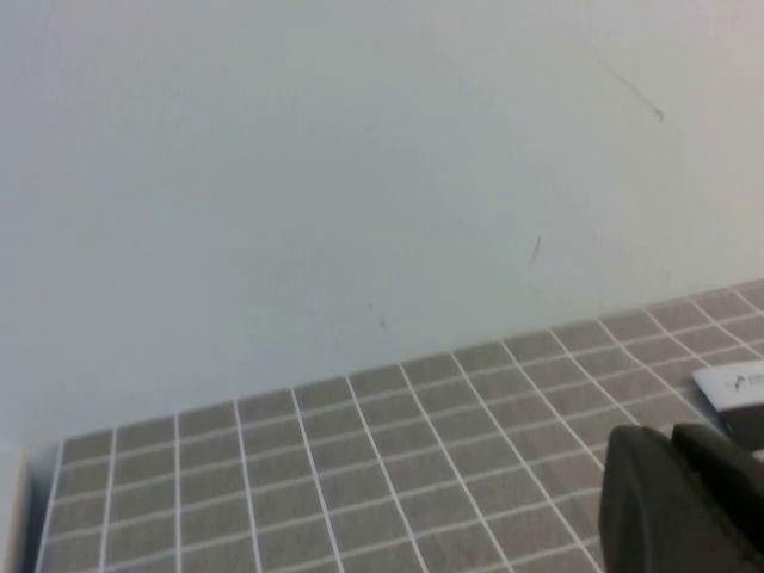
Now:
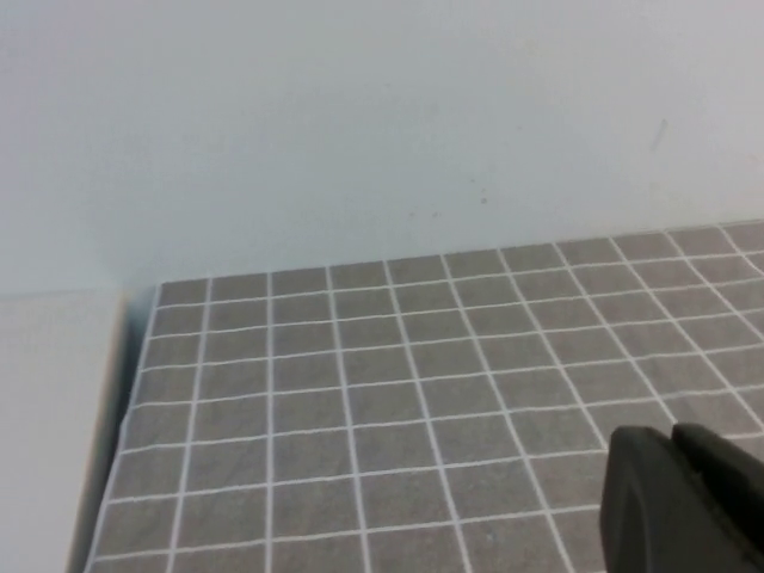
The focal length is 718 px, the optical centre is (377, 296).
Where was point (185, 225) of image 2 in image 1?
[84, 379]
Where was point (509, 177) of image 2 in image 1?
[399, 296]
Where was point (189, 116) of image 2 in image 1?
[79, 277]
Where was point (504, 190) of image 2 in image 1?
[396, 308]
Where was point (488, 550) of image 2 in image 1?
out of view
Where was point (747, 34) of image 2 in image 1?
[594, 149]
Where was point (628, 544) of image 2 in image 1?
on the gripper
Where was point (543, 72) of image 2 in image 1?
[416, 201]
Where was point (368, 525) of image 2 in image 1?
out of view
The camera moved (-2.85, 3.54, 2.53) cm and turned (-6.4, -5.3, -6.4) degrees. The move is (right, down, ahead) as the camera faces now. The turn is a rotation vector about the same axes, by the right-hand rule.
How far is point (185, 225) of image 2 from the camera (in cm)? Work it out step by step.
In image 1: (84, 379)
Lens distortion: small
With the camera's turn undone = (84, 379) rotated by (6.4, 5.3, 6.4) degrees = (157, 269)
Shift in y = 269 − 225 = 44 px
Pixels from centre = 269 − 296 = -27 px
Depth = (focal length × move down − pixels from centre × move ahead) ÷ shift = (718 × 3.54 − (-27) × 2.53) ÷ 44 = (2541.72 − (-68.31)) ÷ 44 = 2610.03 ÷ 44 = 59.3 cm
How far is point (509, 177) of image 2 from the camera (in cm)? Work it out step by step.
In image 1: (399, 296)
Lens distortion: small
With the camera's turn undone = (399, 296) rotated by (6.4, 5.3, 6.4) degrees = (471, 222)
Shift in y = 222 − 177 = 45 px
Pixels from centre = 222 − 296 = -74 px
Depth = (focal length × move down − pixels from centre × move ahead) ÷ shift = (718 × 3.54 − (-74) × 2.53) ÷ 45 = (2541.72 − (-187.22)) ÷ 45 = 2728.94 ÷ 45 = 60.6 cm
